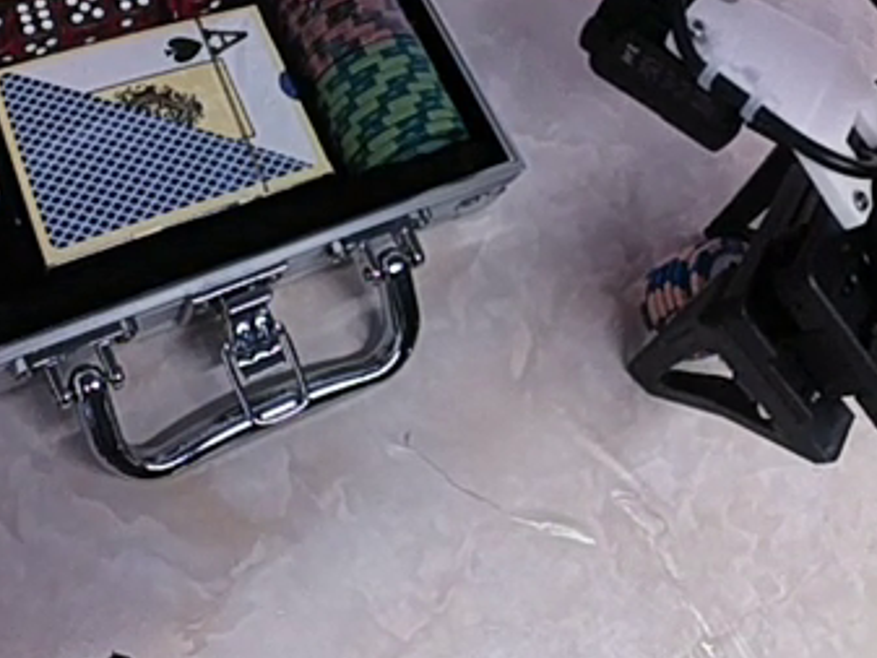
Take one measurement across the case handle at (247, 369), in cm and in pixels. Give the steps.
Physical size ~ 3.9 cm
Endpoints: (219, 293), (269, 425)
Apparent size = sqrt((269 - 219)**2 + (425 - 293)**2) = 141 px
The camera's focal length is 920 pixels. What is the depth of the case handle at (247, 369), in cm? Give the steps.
Distance from the camera = focal length * physical size / apparent size = 920 * 3.9 / 141 = 25.4 cm
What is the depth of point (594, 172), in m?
0.349
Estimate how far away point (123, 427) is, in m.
0.239
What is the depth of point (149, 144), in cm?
24.8
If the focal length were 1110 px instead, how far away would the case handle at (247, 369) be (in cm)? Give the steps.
Distance from the camera = focal length * physical size / apparent size = 1110 * 3.9 / 141 = 30.7 cm
